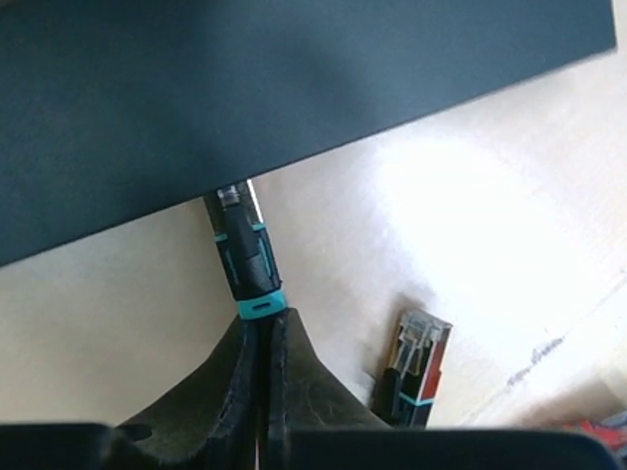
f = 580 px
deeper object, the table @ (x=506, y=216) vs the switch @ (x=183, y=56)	The table
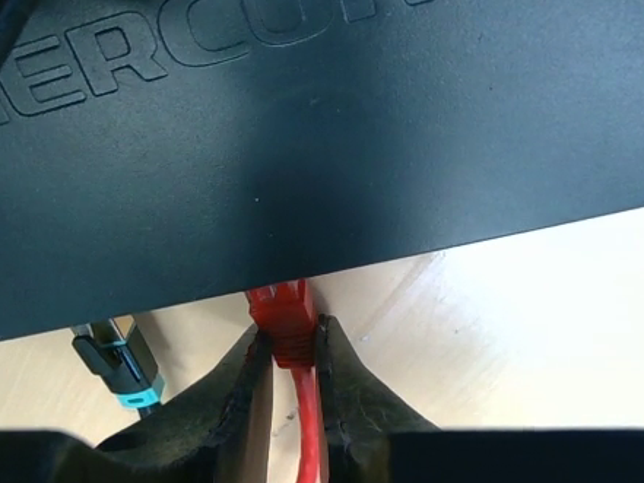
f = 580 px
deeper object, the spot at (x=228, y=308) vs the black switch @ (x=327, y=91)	The spot at (x=228, y=308)
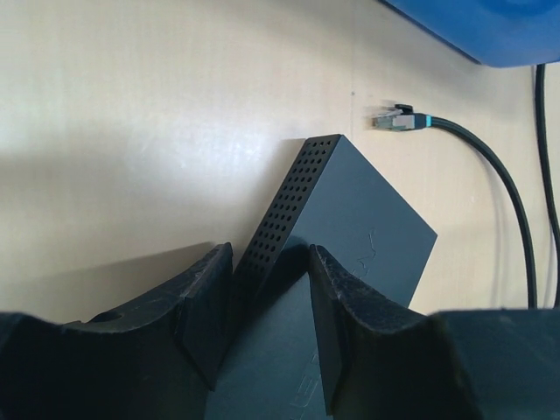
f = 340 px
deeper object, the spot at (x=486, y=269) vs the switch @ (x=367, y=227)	The spot at (x=486, y=269)
